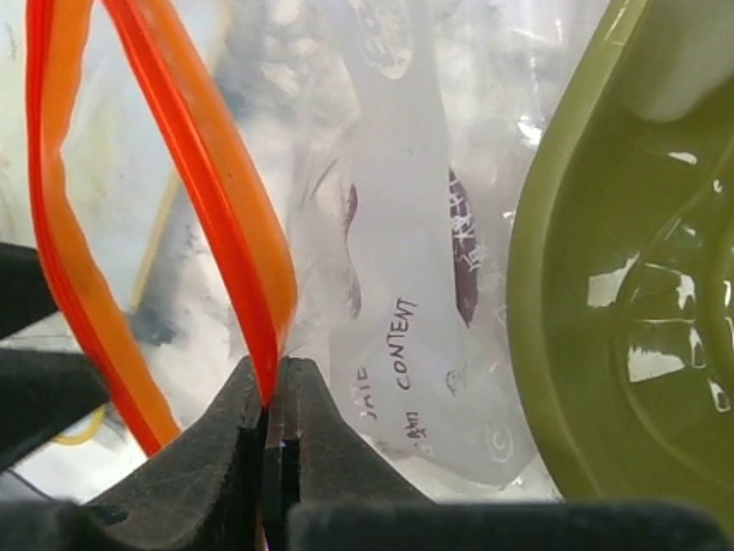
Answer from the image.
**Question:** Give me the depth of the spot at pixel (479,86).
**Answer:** 35.6cm

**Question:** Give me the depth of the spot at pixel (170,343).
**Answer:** 46.0cm

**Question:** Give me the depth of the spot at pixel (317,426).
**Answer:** 10.3cm

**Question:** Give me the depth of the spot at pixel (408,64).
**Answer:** 37.8cm

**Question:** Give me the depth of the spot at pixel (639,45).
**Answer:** 15.7cm

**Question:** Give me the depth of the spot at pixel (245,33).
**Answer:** 44.3cm

